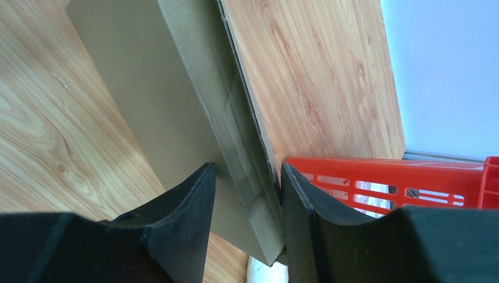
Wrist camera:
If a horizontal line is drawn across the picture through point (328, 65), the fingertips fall below it.
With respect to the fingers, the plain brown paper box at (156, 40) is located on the left.
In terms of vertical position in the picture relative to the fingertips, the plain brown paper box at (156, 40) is further up.
